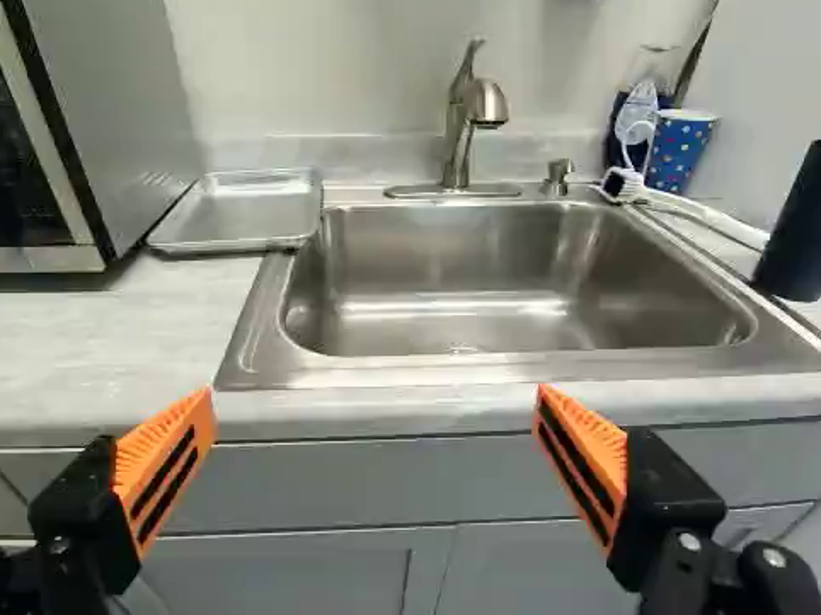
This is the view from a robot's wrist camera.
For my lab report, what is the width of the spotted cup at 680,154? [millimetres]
About 78 millimetres.
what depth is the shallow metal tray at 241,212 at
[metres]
About 0.68 metres.
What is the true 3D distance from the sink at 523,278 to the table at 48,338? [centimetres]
About 75 centimetres.
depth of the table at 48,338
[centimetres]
About 43 centimetres.
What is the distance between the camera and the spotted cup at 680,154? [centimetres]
About 67 centimetres.
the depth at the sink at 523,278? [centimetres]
About 80 centimetres.
